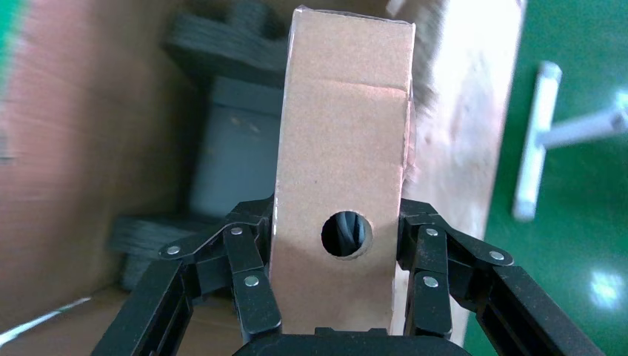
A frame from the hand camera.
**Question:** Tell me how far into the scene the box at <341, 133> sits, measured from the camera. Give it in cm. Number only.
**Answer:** 12.4

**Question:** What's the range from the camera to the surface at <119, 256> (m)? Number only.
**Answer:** 0.388

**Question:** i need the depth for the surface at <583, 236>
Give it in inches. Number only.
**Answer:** 20.9

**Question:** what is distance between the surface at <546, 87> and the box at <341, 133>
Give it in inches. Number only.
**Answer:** 20.7

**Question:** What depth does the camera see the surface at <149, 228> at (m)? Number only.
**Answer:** 0.368

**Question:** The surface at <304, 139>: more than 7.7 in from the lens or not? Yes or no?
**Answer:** no

